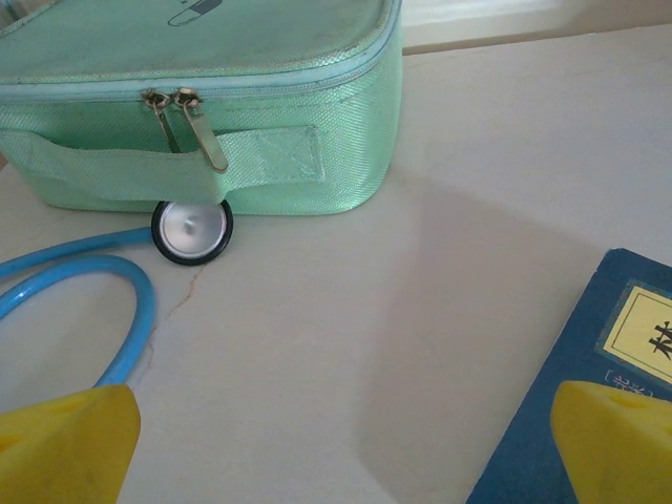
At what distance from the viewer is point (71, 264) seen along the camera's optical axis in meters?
0.233

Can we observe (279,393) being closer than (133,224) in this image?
Yes

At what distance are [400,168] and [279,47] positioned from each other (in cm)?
10.9

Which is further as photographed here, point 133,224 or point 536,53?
point 536,53

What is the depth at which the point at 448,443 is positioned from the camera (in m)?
0.151

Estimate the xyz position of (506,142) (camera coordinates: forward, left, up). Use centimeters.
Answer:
(27.1, -11.2, 7.2)

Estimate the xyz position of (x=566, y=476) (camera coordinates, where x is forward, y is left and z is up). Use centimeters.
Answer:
(12.9, -7.3, -7.1)

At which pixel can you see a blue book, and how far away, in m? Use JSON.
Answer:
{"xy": [542, 427], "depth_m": 0.140}

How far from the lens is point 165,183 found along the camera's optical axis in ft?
0.703

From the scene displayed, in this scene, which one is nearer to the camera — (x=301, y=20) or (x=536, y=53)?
(x=301, y=20)

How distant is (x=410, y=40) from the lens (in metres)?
0.404

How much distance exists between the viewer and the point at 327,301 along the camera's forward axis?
7.96 inches

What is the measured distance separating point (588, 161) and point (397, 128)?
125mm

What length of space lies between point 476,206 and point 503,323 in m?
0.078

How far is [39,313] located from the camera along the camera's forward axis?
21.8 cm

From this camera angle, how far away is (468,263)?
0.679ft

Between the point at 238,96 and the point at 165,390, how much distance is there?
0.136m

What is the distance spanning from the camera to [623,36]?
0.353 m
